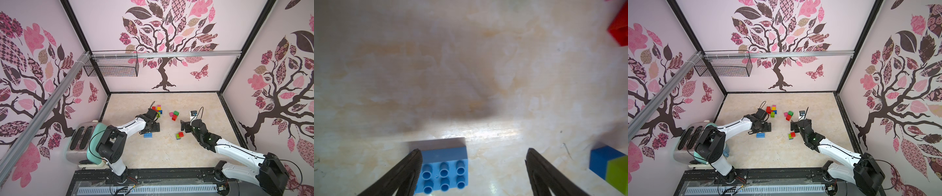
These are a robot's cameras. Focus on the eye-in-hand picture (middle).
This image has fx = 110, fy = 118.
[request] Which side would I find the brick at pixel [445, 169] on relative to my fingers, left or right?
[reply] left
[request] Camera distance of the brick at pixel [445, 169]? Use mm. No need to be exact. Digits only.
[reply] 111
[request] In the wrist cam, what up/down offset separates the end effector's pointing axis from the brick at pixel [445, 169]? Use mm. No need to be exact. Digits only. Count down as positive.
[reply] 26
